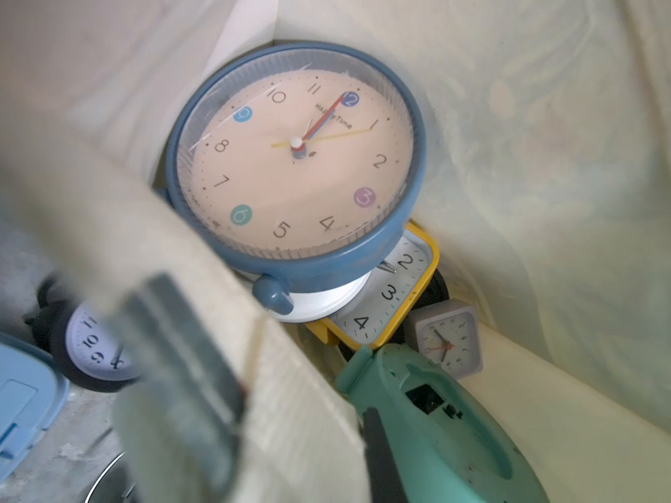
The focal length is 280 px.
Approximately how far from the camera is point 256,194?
0.15m

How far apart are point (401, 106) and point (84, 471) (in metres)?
0.34

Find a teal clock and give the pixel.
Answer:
(438, 426)

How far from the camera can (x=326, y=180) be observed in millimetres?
153

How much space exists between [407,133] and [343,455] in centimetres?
13.9

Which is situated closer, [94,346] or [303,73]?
[303,73]

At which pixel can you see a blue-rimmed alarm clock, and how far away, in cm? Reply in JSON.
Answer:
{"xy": [295, 156], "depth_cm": 15.9}

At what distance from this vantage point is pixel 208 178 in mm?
160

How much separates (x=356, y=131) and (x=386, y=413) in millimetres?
139

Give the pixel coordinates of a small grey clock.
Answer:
(447, 340)

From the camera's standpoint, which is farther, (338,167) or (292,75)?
(292,75)

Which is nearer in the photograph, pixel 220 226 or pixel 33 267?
pixel 220 226

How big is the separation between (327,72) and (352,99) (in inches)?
0.97

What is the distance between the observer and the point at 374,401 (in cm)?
14.3

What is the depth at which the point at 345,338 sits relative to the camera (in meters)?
0.19

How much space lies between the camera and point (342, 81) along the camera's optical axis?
169 mm

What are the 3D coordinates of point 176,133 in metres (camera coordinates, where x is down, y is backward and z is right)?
(-0.060, -0.161, -0.085)

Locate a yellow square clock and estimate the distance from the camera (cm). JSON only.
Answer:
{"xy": [399, 296], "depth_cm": 19.9}

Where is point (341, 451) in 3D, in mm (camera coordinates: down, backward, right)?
(48, -71, 2)

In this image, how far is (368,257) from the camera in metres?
0.14

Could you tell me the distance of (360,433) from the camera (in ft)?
0.26
